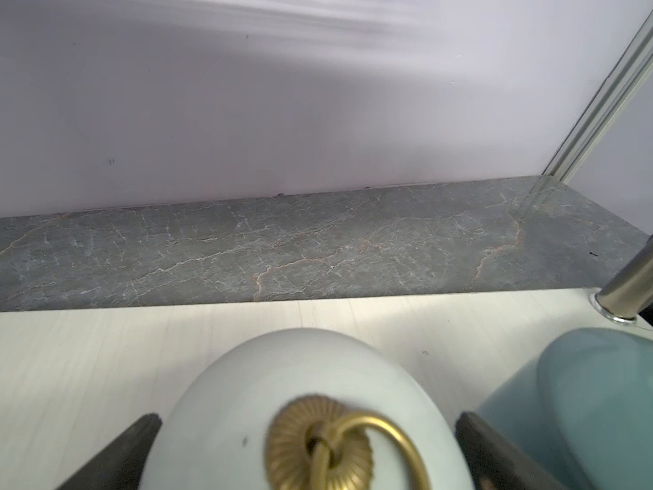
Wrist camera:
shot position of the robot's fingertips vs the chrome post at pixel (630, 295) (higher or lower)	lower
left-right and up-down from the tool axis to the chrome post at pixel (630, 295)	right by 9.4 in / down by 1.2 in
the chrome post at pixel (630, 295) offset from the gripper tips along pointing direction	4.7 in
